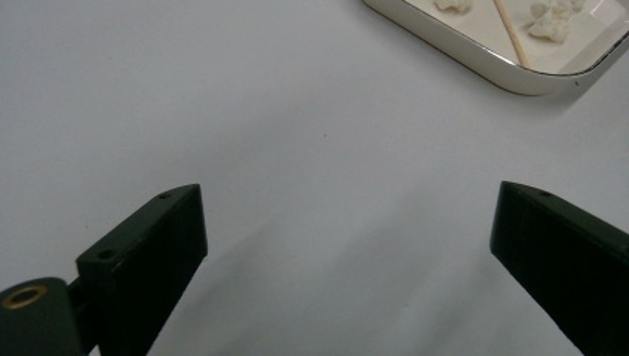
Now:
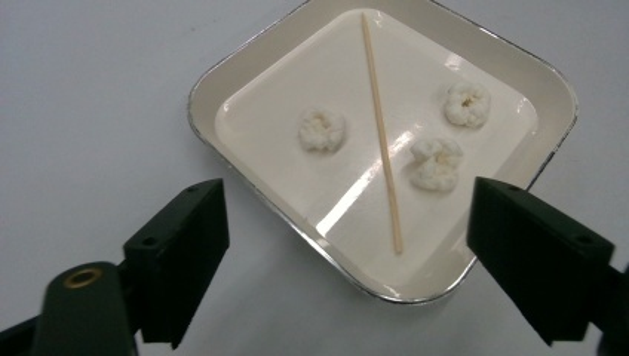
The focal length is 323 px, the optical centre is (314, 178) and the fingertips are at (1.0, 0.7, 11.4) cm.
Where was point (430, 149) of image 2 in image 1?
[550, 3]
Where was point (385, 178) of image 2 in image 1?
[506, 30]
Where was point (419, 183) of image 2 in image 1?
[538, 30]
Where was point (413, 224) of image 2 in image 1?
[534, 58]
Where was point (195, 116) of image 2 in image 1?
out of view
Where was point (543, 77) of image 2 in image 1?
out of view
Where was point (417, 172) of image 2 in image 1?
[537, 23]
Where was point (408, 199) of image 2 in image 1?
[528, 43]
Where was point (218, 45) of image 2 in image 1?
out of view
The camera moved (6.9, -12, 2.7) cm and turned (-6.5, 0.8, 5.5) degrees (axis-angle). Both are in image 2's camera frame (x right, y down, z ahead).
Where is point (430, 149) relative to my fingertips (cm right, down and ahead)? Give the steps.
In image 1: (550, 3)
Lens distortion: small
With the camera's turn undone = (550, 3) rotated by (6.5, -0.8, -5.5) degrees = (540, -69)
Parallax in y = -69 − 149 = -218 px
Pixels from centre = -69 − 178 = -247 px
Depth = (focal length × move down − pixels from centre × move ahead) ÷ parallax = (323 × (-12) − (-247) × 2.7) ÷ (-218) = (-3876 − (-666.9)) ÷ (-218) = -3209.1 ÷ (-218) = 14.7 cm
Right of the camera = (x − centre x) × depth ÷ focal length = (430 − 314) × 14.7 ÷ 323 = 5.3 cm
Down from the camera = (y − centre y) × depth ÷ focal length = (149 − 178) × 14.7 ÷ 323 = -1.3 cm
Offset = (right, down, depth) − fingertips = (5.3, -1.3, 14.7) − (1.0, 0.7, 11.4) = (4.3, -2.0, 3.3) cm
Between the fingers? no
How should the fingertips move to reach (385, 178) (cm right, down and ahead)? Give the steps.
In image 1: (506, 30)
Lens distortion: small
With the camera's turn undone = (506, 30) rotated by (6.5, -0.8, -5.5) degrees = (494, -35)
Parallax in y = -35 − 178 = -213 px
Pixels from centre = -35 − 178 = -213 px
Depth = (focal length × move down − pixels from centre × move ahead) ÷ parallax = (323 × (-12) − (-213) × 2.7) ÷ (-213) = (-3876 − (-575.1)) ÷ (-213) = -3300.9 ÷ (-213) = 15.5 cm
Right of the camera = (x − centre x) × depth ÷ focal length = (385 − 314) × 15.5 ÷ 323 = 3.4 cm
Down from the camera = (y − centre y) × depth ÷ focal length = (178 − 178) × 15.5 ÷ 323 = 0.0 cm
Offset = (right, down, depth) − fingertips = (3.4, 0.0, 15.5) − (1.0, 0.7, 11.4) = (2.4, -0.7, 4.1) cm
Between the fingers? no
